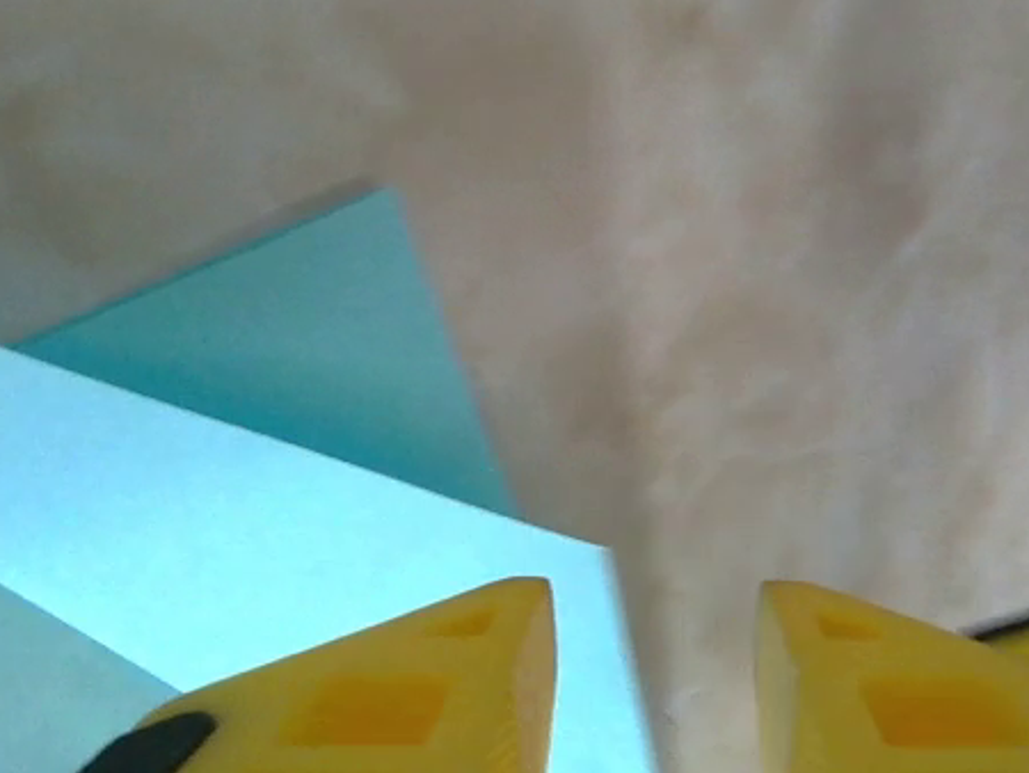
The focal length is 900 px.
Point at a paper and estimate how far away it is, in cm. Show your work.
Location: (305, 339)
Endpoints: (266, 433), (341, 207)
Size in the image = √((341 - 266)² + (433 - 207)²) = 238 px
True size ≈ 3.6 cm
Depth = focal length × true size / size in the image = 900 × 3.6 / 238 = 13.6 cm
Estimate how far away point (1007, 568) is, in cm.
34.9
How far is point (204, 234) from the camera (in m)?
0.125
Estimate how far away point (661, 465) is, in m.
0.197
